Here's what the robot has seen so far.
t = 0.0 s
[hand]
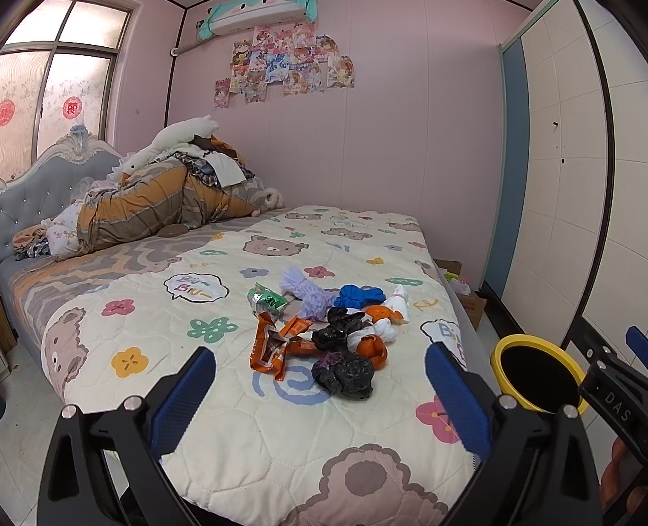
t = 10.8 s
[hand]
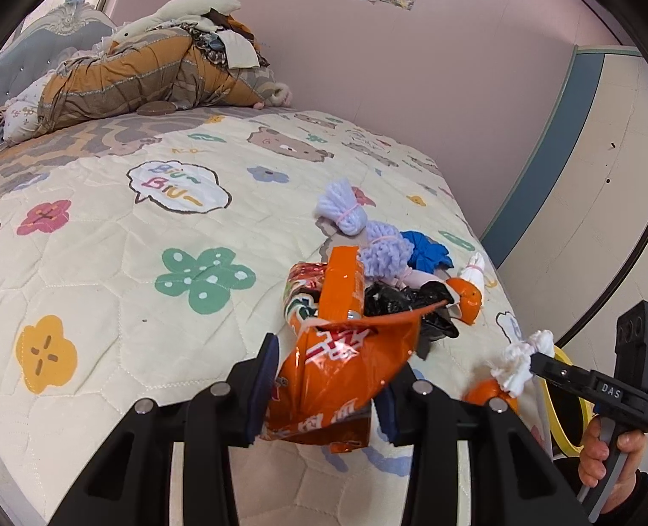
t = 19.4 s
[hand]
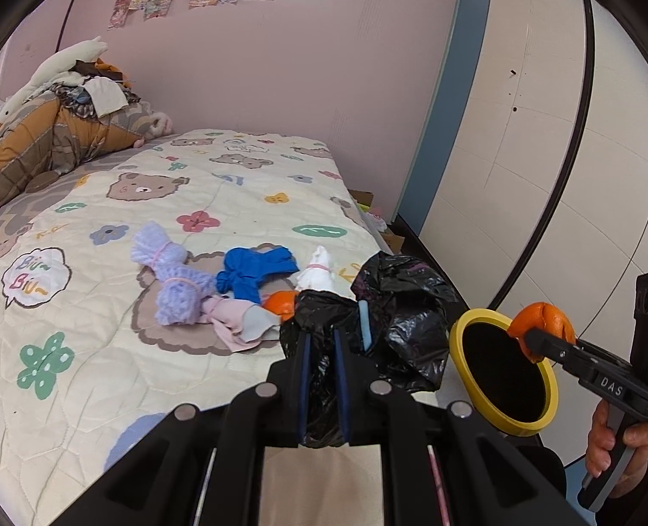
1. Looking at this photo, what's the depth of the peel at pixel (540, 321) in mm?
157
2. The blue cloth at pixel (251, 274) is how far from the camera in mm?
311
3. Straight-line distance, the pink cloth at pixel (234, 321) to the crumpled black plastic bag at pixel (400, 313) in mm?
186
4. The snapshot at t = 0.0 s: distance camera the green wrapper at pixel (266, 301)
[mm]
467
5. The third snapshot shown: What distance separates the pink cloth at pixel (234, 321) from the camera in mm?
251
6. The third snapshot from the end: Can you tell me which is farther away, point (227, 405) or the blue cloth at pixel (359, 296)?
blue cloth at pixel (359, 296)
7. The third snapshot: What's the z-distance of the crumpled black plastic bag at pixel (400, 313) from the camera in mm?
121
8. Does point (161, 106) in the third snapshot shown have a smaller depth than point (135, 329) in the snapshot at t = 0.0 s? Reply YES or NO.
NO
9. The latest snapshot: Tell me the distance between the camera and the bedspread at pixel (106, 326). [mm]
214
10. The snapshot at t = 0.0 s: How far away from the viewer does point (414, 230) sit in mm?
1384
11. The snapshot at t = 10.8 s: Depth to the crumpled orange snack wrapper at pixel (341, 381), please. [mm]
83
